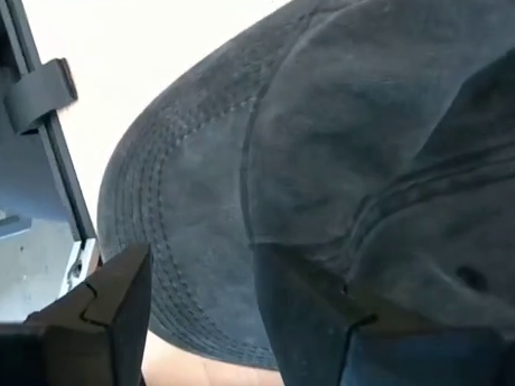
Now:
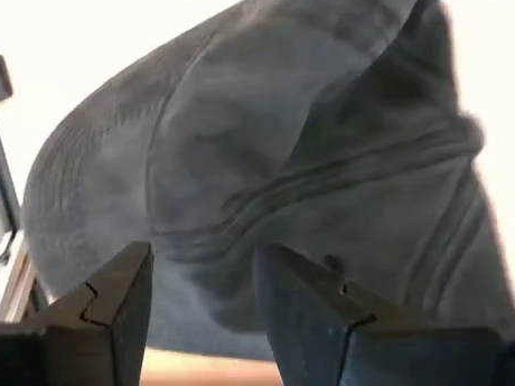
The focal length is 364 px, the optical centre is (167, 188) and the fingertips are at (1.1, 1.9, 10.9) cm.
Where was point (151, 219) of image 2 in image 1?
[249, 230]
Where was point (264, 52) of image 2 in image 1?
[402, 27]
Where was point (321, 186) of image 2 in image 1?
[452, 183]
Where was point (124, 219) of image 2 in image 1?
[216, 231]
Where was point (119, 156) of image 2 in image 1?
[205, 161]
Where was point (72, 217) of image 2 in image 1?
[154, 229]
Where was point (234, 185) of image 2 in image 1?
[354, 191]
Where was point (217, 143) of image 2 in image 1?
[332, 143]
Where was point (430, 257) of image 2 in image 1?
out of view
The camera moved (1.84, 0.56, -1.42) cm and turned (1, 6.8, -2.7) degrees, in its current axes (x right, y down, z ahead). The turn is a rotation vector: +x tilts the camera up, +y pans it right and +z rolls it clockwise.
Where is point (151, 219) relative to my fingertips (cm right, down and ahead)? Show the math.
In image 1: (249, 230)
Lens distortion: small
Without the rotation = (249, 230) rotated by (-1, -6.8, 2.7) degrees = (203, 238)
Disparity in x = 203 - 151 = 52 px
Pixels from centre = 203 - 167 = 36 px
Depth = (focal length × move right - pixels from centre × move ahead) / disparity = (364 × 1.84 - 36 × (-1.42)) / 52 = (669.76 - (-51.12)) / 52 = 720.88 / 52 = 13.9 cm
Right of the camera = (x - centre x) × depth / focal length = (151 - 167) × 13.9 / 364 = -0.6 cm
Down from the camera = (y - centre y) × depth / focal length = (219 - 188) × 13.9 / 364 = 1.2 cm
From the fingertips = (right, down, depth) - fingertips = (-0.6, 1.2, 13.9) - (1.1, 1.9, 10.9) = (-1.7, -0.7, 3.0) cm
Between the fingers? no
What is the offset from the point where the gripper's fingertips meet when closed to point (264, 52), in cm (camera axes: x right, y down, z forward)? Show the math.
In image 1: (402, 27)
Lens distortion: small
Without the rotation = (402, 27) rotated by (-1, -6.8, 2.7) degrees = (350, 54)
Disparity in x = 350 - 264 = 86 px
Pixels from centre = 350 - 167 = 183 px
Depth = (focal length × move right - pixels from centre × move ahead) / disparity = (364 × 1.84 - 183 × (-1.42)) / 86 = (669.76 - (-259.86)) / 86 = 929.62 / 86 = 10.8 cm
Right of the camera = (x - centre x) × depth / focal length = (264 - 167) × 10.8 / 364 = 2.9 cm
Down from the camera = (y - centre y) × depth / focal length = (52 - 188) × 10.8 / 364 = -4.0 cm
From the fingertips = (right, down, depth) - fingertips = (2.9, -4.0, 10.8) - (1.1, 1.9, 10.9) = (1.8, -5.9, -0.1) cm
Between the fingers? no
